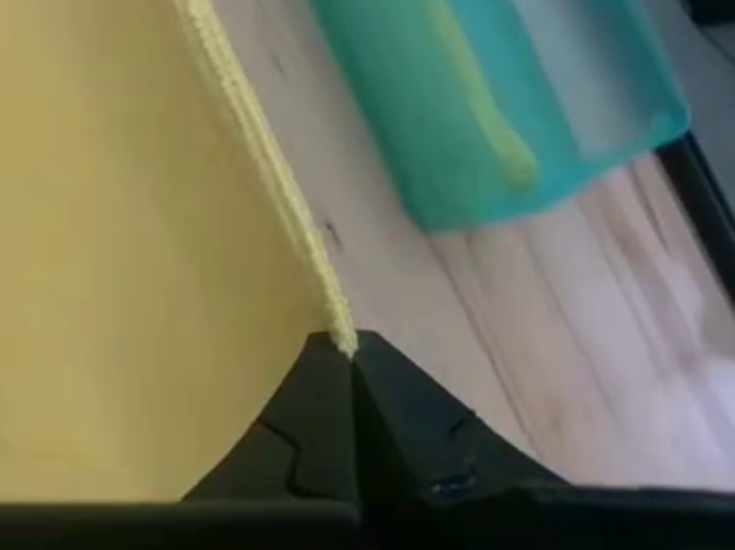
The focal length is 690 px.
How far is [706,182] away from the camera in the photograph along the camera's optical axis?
1.792ft

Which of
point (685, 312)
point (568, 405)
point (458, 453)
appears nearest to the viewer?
point (458, 453)

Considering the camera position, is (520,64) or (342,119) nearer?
(342,119)

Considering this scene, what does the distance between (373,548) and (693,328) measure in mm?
455

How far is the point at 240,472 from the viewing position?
63 millimetres

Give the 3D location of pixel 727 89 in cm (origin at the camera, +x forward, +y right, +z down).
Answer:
(263.0, 127.1, -66.8)

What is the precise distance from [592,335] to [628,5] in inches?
7.70

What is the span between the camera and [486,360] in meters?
0.366

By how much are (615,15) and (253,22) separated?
0.227 meters

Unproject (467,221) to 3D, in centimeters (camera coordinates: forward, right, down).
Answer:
(35.6, 4.8, -2.8)

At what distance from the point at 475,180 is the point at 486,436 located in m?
0.278

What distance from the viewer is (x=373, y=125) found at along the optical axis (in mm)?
355

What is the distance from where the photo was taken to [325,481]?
6.4cm

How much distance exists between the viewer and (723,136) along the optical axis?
2.542m

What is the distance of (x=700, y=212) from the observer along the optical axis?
532mm

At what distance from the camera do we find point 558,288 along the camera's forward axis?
0.414 metres

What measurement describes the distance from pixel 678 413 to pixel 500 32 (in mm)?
256

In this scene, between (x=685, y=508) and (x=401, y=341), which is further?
(x=401, y=341)

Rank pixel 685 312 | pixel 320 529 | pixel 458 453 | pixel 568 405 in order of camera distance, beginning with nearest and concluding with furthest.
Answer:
pixel 320 529, pixel 458 453, pixel 568 405, pixel 685 312

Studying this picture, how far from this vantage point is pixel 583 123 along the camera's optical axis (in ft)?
1.392

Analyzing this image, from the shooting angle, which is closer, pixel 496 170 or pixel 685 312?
pixel 496 170

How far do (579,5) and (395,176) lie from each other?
0.180 metres

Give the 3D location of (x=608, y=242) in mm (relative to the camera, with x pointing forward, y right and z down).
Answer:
(457, 149, -21)
